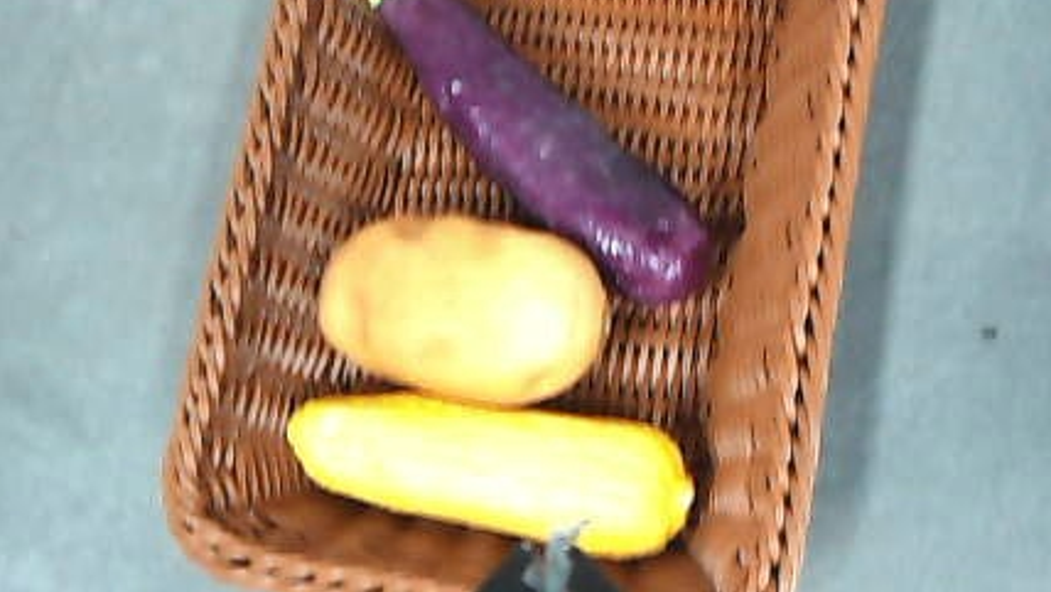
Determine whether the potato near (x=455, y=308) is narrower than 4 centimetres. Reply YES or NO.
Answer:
NO
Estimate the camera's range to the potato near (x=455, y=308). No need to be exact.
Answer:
33 centimetres
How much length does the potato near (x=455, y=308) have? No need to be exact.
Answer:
9 centimetres
